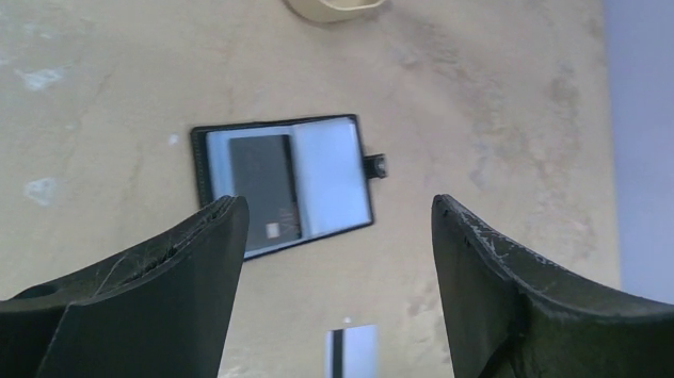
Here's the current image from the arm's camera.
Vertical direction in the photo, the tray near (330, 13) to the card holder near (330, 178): down.
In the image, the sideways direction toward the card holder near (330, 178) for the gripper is left.
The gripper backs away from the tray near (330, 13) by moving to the right.
